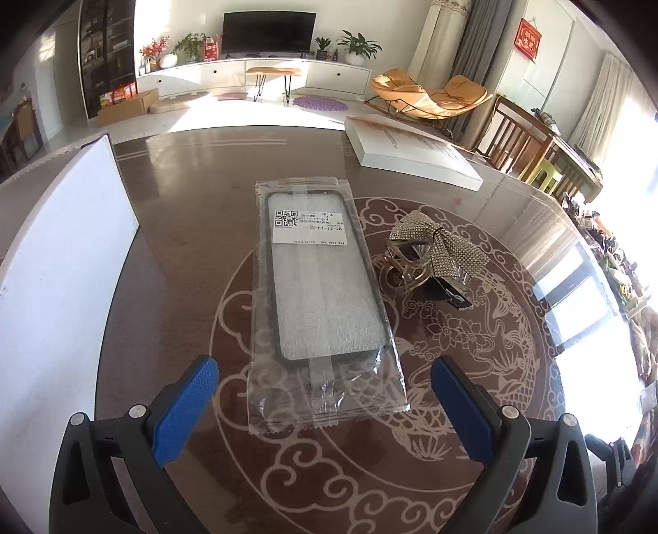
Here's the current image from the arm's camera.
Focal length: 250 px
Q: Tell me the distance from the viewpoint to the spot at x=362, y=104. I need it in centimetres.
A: about 207.1 cm
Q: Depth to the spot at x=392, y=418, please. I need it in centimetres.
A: about 14.1 cm
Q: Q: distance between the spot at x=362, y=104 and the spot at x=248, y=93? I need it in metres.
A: about 1.152 m
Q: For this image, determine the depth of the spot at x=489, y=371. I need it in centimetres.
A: about 16.8 cm
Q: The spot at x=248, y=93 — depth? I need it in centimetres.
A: about 188.1 cm
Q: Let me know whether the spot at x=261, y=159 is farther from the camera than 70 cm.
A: no
